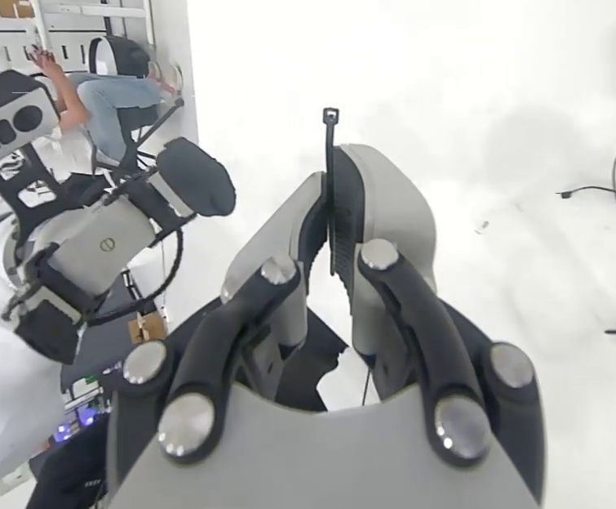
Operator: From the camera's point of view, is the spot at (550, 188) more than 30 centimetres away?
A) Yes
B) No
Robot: B
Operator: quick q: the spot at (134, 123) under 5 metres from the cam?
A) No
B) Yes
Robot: B
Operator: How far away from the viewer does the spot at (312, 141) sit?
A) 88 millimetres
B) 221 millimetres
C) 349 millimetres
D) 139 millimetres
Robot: C
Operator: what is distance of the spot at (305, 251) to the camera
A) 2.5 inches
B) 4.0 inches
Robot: B
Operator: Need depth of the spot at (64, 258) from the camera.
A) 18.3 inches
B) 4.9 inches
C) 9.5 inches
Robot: C
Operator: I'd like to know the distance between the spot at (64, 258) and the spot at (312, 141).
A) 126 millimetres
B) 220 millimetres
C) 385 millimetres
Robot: B
